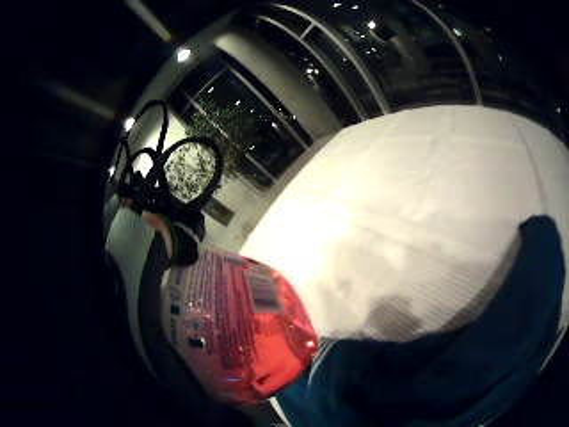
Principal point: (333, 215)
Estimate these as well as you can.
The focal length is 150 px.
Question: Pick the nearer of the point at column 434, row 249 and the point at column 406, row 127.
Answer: point at column 434, row 249

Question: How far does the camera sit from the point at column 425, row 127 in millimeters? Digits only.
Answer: 302

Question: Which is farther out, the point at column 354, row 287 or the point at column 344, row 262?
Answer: point at column 344, row 262

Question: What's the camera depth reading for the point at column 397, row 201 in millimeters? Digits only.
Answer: 228

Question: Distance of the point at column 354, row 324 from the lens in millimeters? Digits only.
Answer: 149

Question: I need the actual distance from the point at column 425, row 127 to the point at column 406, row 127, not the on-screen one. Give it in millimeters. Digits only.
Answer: 73

